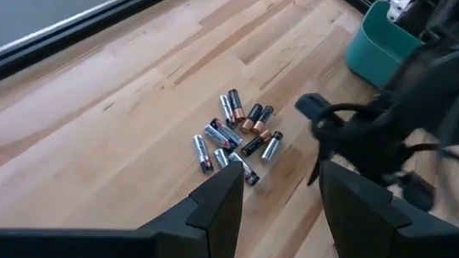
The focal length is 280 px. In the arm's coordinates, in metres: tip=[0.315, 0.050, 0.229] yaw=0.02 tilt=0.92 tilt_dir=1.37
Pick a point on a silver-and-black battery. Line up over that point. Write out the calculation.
Silver-and-black battery: pixel (270, 150)
Spot straight below the gripper: (211, 249)
Error right in the picture ~ 0.068 m
Error up in the picture ~ 0.127 m
Picture right, in the arm's axes = (cos(yaw), sin(yaw)) = (cos(0.02), sin(0.02)) = (1.000, 0.020)
Picture up, in the arm's axes = (-sin(yaw), cos(yaw)) = (-0.020, 1.000)
Move = error right * picture right + error up * picture up = 0.068 * (1.000, 0.020) + 0.127 * (-0.020, 1.000) = (0.065, 0.128) m
Target = tip + move = (0.315, 0.050) + (0.065, 0.128) = (0.380, 0.178) m
Distance to move = sqrt(0.065**2 + 0.128**2) = 0.144 m
Lined up to begin with (within 0.02 m)? 0.144 >= 0.02, so no
